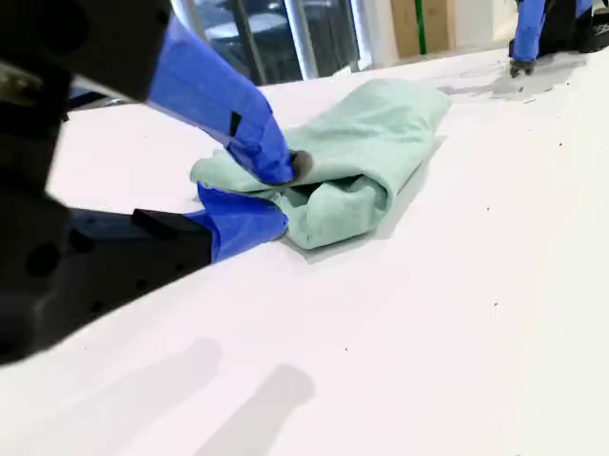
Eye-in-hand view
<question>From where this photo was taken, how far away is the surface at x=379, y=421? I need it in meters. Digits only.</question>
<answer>0.11</answer>
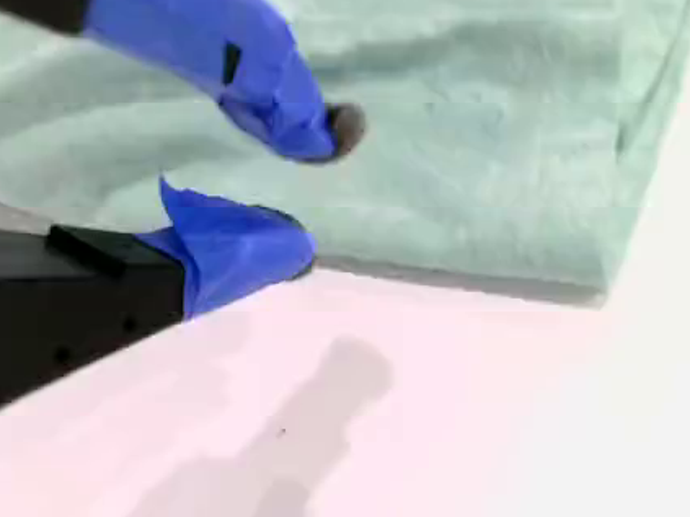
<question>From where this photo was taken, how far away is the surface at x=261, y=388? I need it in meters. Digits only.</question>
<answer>0.18</answer>
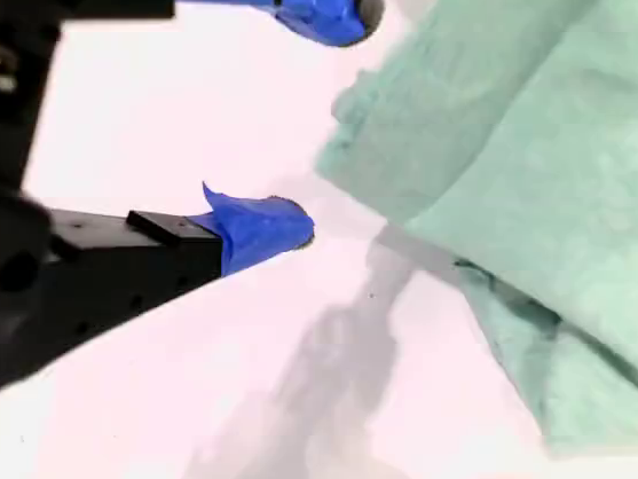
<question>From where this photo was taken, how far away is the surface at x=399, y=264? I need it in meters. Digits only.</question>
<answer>0.20</answer>
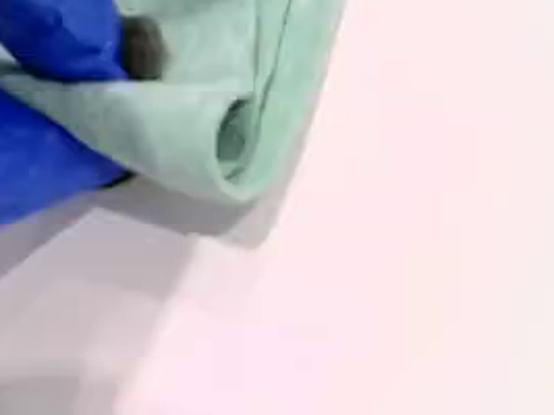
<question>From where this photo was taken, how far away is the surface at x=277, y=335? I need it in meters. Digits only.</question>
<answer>0.13</answer>
